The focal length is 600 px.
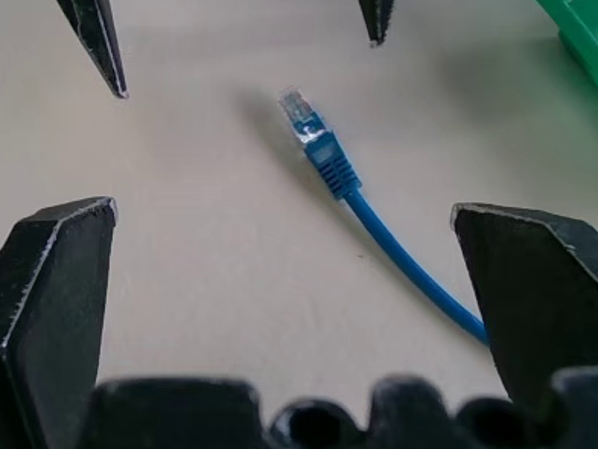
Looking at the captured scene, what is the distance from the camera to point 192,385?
0.055 meters

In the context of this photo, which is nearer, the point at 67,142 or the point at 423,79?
the point at 67,142

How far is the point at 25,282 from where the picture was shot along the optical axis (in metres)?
0.065

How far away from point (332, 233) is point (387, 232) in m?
0.018

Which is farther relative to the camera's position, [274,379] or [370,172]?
[370,172]

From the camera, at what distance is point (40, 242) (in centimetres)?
7.1

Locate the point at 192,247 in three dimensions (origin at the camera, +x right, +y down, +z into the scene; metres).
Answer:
(-0.034, 0.007, 0.189)

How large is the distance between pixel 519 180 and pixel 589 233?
15.6 cm

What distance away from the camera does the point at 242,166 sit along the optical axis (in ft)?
0.673

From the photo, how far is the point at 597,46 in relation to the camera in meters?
0.232

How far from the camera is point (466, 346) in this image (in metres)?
0.194

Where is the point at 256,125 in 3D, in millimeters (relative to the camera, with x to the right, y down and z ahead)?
(-15, -35, 213)

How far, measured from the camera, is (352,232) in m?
0.203

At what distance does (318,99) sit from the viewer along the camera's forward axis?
22.3 centimetres

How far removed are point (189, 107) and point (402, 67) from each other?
0.086 m

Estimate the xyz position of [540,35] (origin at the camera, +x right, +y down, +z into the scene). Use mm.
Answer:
(102, -80, 261)

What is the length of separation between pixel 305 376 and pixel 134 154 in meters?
0.091

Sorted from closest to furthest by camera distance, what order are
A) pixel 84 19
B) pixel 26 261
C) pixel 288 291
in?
1. pixel 26 261
2. pixel 84 19
3. pixel 288 291

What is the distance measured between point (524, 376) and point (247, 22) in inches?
7.23

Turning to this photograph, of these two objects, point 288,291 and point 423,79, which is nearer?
point 288,291

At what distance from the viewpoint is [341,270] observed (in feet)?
0.644

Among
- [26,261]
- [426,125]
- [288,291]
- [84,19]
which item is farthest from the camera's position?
[426,125]
